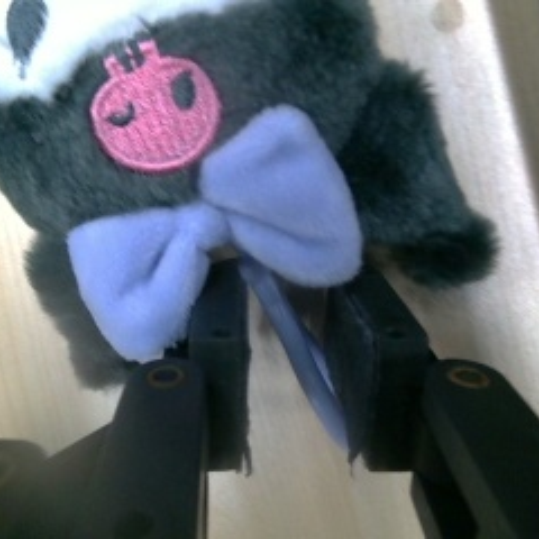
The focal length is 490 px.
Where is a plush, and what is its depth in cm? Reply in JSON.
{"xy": [201, 126], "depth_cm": 7.8}
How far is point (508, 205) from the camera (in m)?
0.10
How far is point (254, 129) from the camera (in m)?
0.08
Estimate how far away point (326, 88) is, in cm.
7.8
